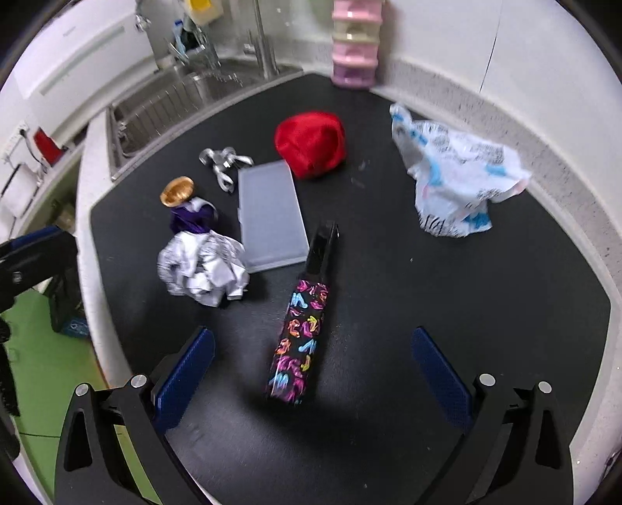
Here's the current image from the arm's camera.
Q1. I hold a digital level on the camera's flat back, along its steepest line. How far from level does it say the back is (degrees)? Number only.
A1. 28

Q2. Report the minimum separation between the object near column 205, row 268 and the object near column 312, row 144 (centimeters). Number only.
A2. 8

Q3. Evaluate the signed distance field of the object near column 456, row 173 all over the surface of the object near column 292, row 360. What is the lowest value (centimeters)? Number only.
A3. 6

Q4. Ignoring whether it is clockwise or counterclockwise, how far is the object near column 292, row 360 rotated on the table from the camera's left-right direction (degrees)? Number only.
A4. 76

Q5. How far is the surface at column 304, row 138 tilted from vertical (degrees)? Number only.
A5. 56

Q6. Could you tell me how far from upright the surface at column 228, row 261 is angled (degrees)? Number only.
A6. 40

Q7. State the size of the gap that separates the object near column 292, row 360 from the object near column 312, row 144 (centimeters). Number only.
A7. 5

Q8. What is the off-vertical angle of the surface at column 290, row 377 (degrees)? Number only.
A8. 84

